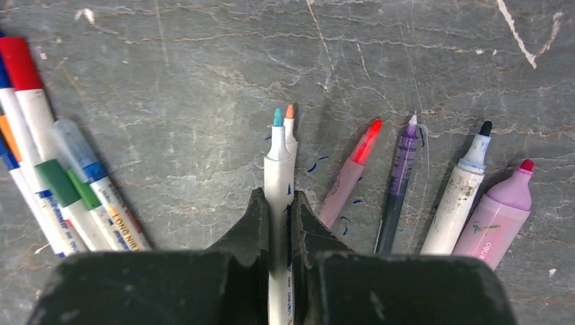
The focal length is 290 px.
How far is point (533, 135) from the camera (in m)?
0.153
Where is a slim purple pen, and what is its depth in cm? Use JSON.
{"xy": [408, 140], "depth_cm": 15.5}
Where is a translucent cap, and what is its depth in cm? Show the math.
Pixel: (68, 138)
Edges: (57, 120), (86, 167)
Size in pixels = √((86 − 57)² + (167 − 120)²) = 55 px
Physical size ≈ 3.3 cm
Distance = focal length × physical size ÷ size in pixels = 290 × 3.3 ÷ 55 = 17.4 cm
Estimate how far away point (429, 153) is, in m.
0.163
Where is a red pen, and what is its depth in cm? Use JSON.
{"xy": [354, 166], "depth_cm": 16.3}
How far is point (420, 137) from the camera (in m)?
0.162
